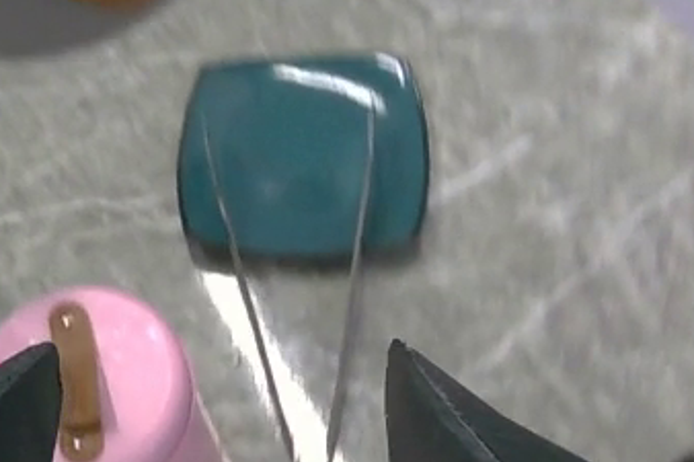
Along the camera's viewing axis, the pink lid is 0.387m out.
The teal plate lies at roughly 0.632m from the camera.
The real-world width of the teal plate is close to 0.186m.
